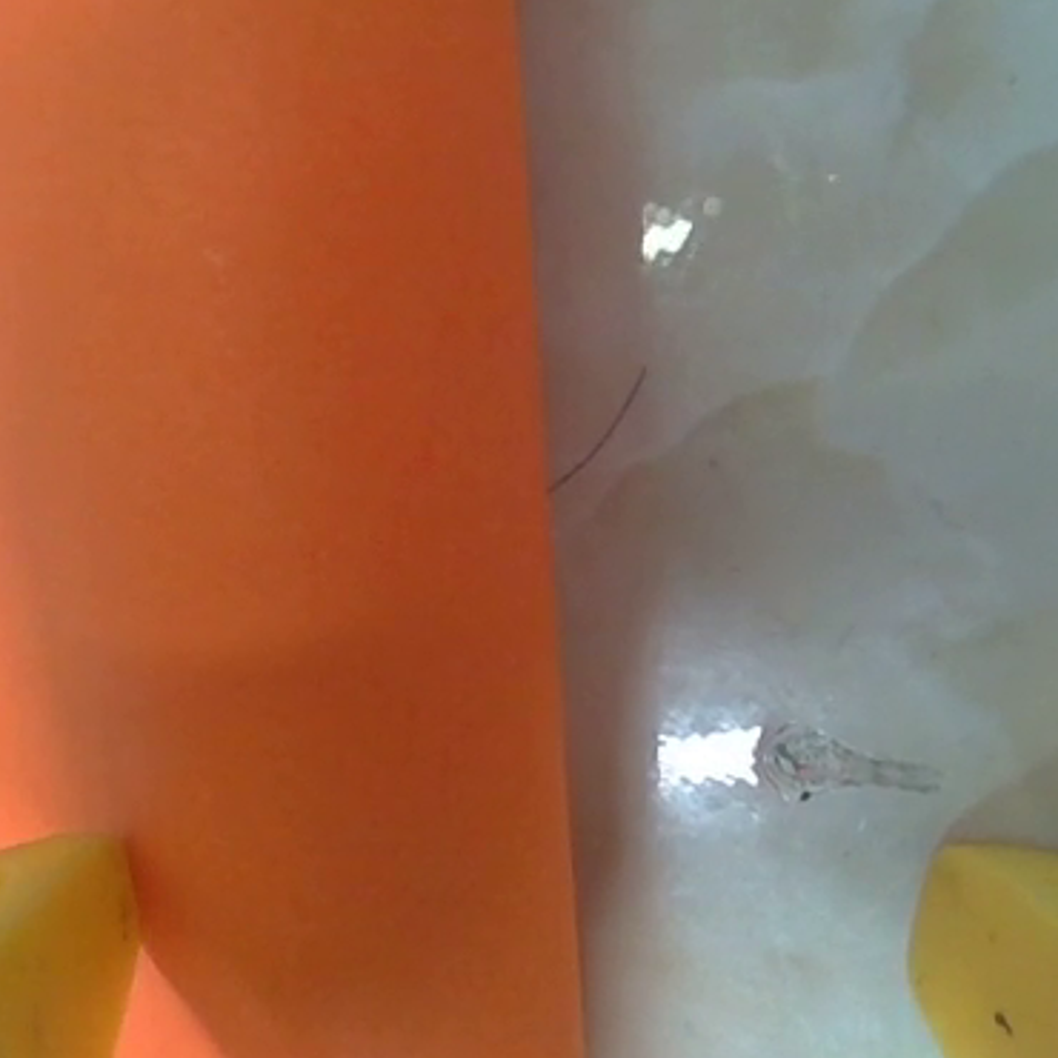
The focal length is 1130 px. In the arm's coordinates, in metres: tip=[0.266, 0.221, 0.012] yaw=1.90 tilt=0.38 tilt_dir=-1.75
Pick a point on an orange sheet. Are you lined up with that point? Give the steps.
Orange sheet: at (115, 64)
Going straight down, the gripper lands at: (540, 885)
Error right in the picture ≈ -0.028 m
Error up in the picture ≈ 0.064 m
Picture right, in the arm's axes = (cos(yaw), sin(yaw)) = (cos(1.90), sin(1.90)) = (-0.323, 0.946)
Picture up, in the arm's axes = (-sin(yaw), cos(yaw)) = (-0.946, -0.323)
Move = error right × picture right + error up × picture up = -0.028 × (-0.323, 0.946) + 0.064 × (-0.946, -0.323) = (-0.052, -0.047) m
New position = tip + move = (0.266, 0.221) + (-0.052, -0.047) = (0.214, 0.174) m
Distance to move = √((-0.052)² + (-0.047)²) = 0.070 m
Lined up (within 0.02 m)? 0.070 ≥ 0.02, so no
